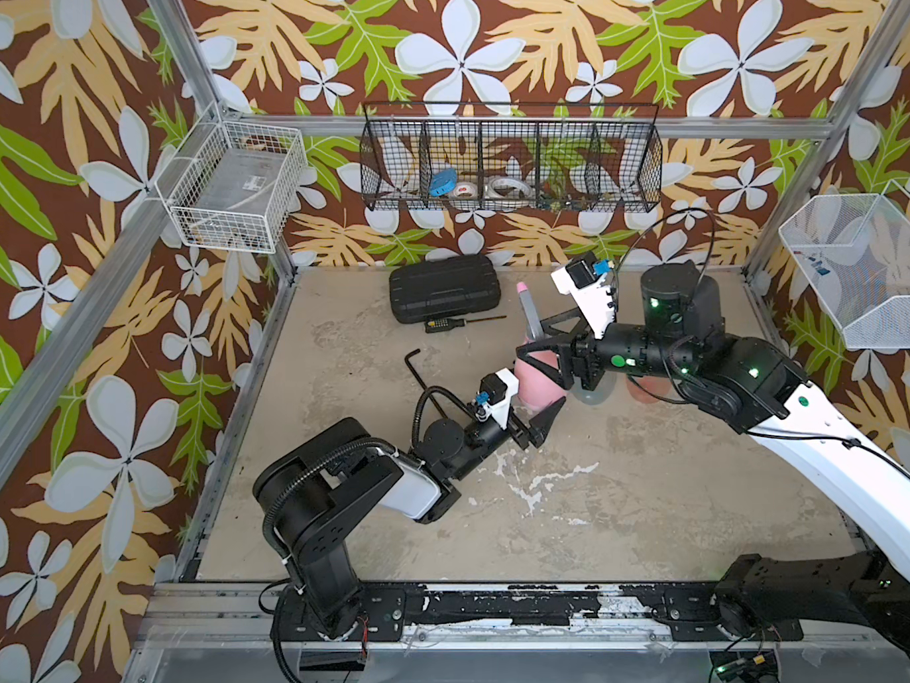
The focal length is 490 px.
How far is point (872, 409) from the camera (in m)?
0.87
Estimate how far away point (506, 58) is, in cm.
86.7
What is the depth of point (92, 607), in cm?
65.4
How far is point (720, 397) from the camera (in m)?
0.45
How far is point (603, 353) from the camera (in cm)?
54.5
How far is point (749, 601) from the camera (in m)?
0.63
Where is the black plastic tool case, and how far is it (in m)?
(457, 284), 1.129 m
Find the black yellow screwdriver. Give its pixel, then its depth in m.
(435, 325), 1.095 m
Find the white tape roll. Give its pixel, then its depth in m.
(506, 189), 1.005 m
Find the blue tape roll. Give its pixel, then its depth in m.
(443, 183), 0.966 m
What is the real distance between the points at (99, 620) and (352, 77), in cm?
93.0
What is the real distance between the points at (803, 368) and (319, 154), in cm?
115.2
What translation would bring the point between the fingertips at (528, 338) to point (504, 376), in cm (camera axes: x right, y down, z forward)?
-2.9, 5.6, 6.7
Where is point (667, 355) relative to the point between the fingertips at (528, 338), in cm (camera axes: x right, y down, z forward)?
13.8, 1.3, -11.3
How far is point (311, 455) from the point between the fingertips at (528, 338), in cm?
28.7
